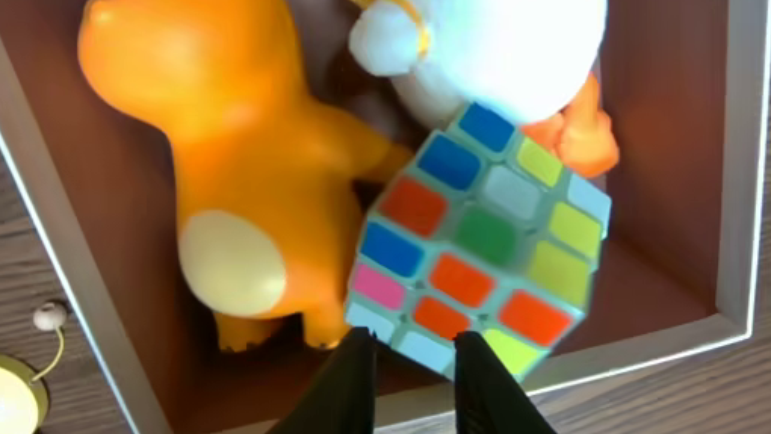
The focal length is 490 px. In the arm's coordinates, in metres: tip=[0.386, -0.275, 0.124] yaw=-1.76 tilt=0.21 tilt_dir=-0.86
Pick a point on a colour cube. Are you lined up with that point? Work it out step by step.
Colour cube: at (478, 257)
Where the gripper would land: (394, 255)
Error right in the image ≈ 0.022 m
Error up in the image ≈ 0.001 m
Image right, in the arm's axes = (cos(yaw), sin(yaw)) = (cos(-1.76), sin(-1.76)) = (-0.188, -0.982)
Image up, in the arm's axes = (-sin(yaw), cos(yaw)) = (0.982, -0.188)
Move = error right * image right + error up * image up = 0.022 * (-0.188, -0.982) + 0.001 * (0.982, -0.188) = (-0.003, -0.022) m
New position = tip + move = (0.386, -0.275) + (-0.003, -0.022) = (0.383, -0.297) m
Length of the move = sqrt((-0.003)^2 + (-0.022)^2) = 0.022 m
Lined up (within 0.02 m)? 0.022 >= 0.02, so no
